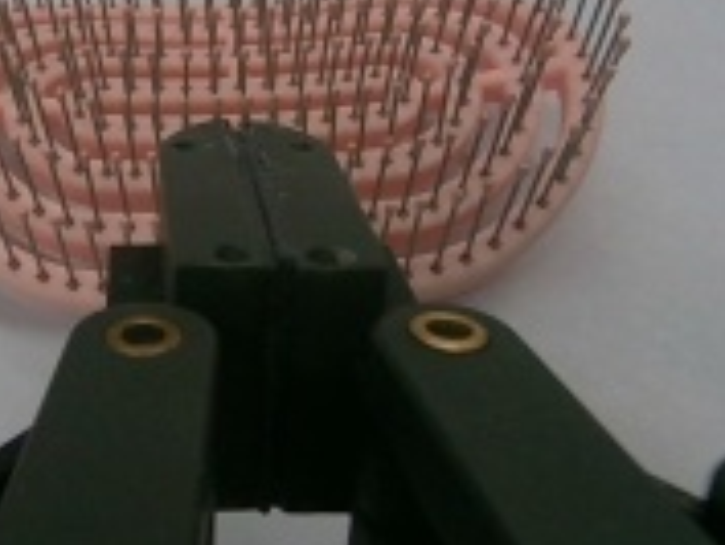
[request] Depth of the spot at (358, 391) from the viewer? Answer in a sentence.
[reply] It's roughly 3.4 inches from the lens.
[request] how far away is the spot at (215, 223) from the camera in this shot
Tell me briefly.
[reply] Close to 3.5 inches.
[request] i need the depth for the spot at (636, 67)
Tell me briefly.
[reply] Roughly 7.5 inches from the viewpoint.
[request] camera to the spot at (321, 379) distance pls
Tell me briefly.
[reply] Looks like 3.4 inches.
